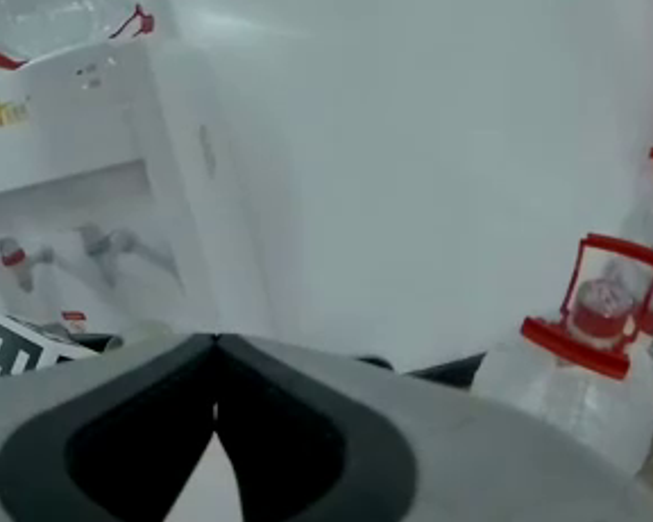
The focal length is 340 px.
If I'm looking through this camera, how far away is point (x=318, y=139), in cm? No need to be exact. 55 cm
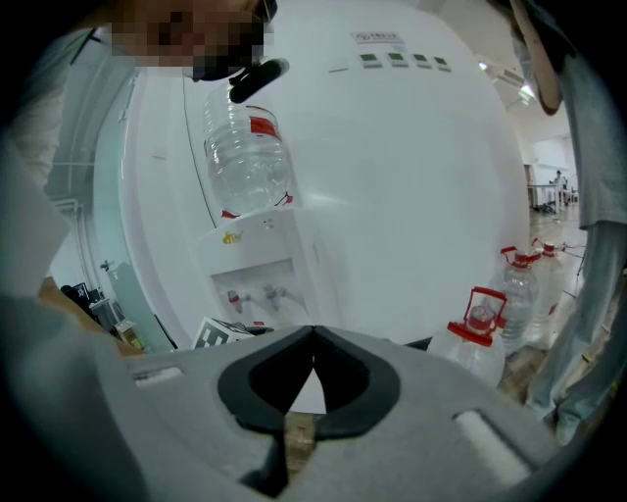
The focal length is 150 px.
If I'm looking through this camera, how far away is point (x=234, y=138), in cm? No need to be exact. 30 cm
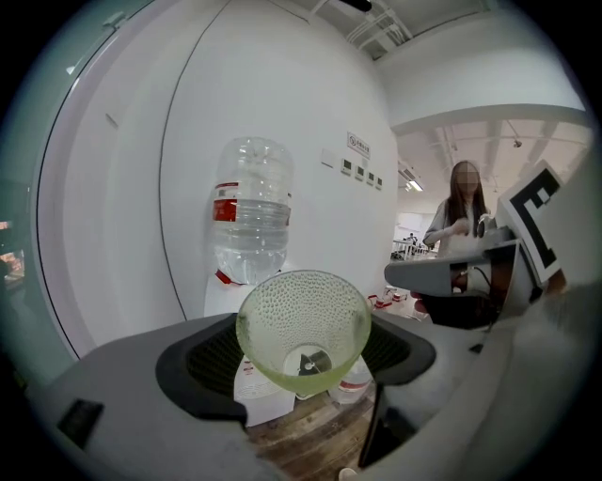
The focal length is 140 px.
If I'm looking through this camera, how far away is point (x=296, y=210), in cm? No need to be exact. 70 cm
